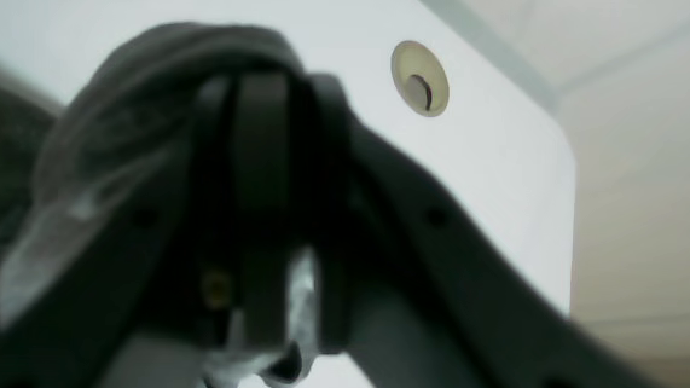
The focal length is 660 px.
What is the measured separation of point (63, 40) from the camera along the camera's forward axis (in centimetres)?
33.6

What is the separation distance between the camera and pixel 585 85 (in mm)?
739

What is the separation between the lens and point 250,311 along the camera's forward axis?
0.323 ft

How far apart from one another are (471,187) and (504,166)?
0.185 feet

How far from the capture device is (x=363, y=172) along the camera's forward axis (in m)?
0.093

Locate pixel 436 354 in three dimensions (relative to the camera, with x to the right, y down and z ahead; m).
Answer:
(0.009, 0.017, 0.072)

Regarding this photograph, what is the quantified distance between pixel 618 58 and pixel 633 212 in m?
0.300

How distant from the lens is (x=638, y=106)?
752 mm

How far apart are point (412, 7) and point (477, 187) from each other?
0.520 ft

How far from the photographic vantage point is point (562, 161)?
647 mm

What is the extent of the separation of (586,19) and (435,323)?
2.165 feet

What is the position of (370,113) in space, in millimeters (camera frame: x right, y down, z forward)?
(17, -60, 485)

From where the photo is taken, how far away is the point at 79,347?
0.063m

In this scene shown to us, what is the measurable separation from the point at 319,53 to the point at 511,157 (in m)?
0.218

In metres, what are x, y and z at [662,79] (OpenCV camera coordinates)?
(0.328, -0.121, 0.711)

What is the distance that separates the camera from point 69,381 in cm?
5.9

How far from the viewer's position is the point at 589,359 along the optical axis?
66 mm
